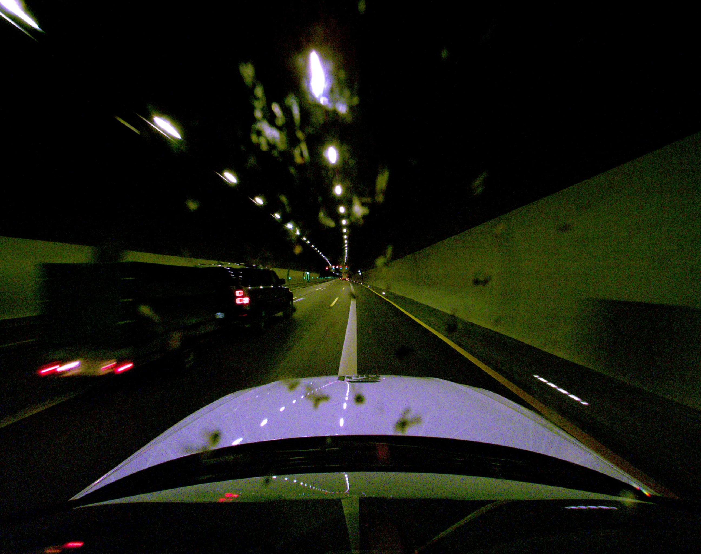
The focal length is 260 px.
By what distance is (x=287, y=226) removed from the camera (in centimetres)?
3098

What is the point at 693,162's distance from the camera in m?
2.90

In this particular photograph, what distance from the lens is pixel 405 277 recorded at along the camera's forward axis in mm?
20621

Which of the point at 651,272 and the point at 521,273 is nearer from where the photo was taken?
the point at 651,272

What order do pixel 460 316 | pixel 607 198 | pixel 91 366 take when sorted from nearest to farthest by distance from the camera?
pixel 91 366 → pixel 607 198 → pixel 460 316

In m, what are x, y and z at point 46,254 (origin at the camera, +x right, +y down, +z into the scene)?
(-12.81, -0.87, 10.88)

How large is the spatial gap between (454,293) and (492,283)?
2.84 metres

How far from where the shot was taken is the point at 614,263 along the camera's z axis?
157 inches

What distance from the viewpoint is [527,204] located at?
5.58m

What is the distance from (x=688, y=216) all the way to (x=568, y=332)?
7.85 ft

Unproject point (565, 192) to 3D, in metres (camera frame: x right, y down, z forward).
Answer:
(3.67, -1.43, 4.58)

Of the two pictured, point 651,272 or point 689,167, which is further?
point 651,272

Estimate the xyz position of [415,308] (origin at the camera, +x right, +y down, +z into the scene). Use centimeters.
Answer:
(261, 143, 1135)

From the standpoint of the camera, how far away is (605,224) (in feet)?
13.3

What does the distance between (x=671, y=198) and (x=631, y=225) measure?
21.7 inches

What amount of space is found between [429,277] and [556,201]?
9.29 m

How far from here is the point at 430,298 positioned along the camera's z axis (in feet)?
43.9

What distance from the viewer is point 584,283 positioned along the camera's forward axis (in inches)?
178

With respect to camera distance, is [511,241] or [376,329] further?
[376,329]

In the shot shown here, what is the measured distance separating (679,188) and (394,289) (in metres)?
21.6

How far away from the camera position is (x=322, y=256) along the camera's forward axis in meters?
74.9

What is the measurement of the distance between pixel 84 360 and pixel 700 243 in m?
6.95

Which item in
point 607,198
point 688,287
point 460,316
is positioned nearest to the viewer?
point 688,287
